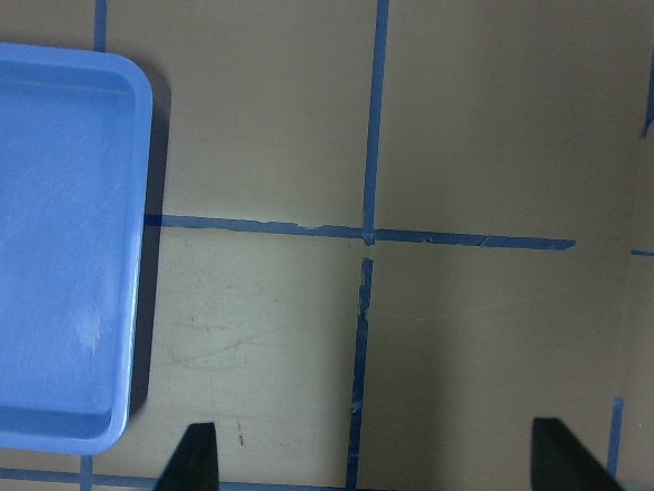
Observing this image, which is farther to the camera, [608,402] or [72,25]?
[608,402]

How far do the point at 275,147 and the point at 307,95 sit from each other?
0.05 m

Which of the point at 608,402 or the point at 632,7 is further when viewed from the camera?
the point at 608,402

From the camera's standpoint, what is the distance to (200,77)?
443 mm

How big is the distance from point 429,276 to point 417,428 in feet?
0.46

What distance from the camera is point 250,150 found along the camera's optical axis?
0.45 metres

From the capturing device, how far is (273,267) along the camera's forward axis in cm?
45.7

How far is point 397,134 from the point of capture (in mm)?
449

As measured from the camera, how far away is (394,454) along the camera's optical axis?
47.2cm

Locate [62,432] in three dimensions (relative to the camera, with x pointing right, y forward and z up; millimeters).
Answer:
(-227, 443, -161)

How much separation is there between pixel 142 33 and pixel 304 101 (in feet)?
0.49

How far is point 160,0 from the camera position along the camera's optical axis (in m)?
0.44

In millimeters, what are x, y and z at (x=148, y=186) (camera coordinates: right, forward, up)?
(-156, 450, 51)

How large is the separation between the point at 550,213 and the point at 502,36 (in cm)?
16.0

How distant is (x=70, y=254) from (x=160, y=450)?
7.62 inches

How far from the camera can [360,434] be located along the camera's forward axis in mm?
470

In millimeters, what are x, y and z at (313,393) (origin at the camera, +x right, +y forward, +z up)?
(-13, 467, -134)

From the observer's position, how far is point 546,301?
1.517 ft

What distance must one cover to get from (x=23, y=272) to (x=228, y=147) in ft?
0.69

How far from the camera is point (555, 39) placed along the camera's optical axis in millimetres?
444
